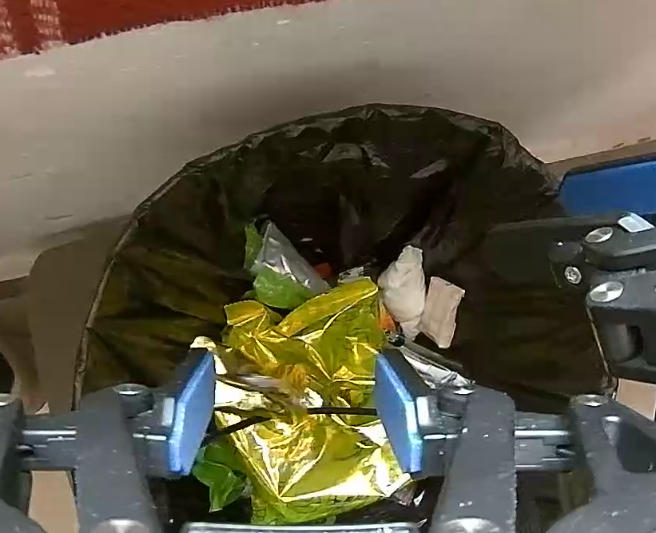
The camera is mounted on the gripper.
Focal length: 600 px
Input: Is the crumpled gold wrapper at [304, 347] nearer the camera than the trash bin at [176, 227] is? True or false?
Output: False.
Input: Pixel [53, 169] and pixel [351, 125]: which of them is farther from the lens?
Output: Between pixel [53, 169] and pixel [351, 125], the greater distance from the camera belongs to pixel [53, 169].
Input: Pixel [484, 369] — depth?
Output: From the look of it, pixel [484, 369] is 0.386 meters from the camera.
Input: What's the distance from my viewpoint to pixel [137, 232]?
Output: The range from the camera to pixel [137, 232] is 0.241 meters.
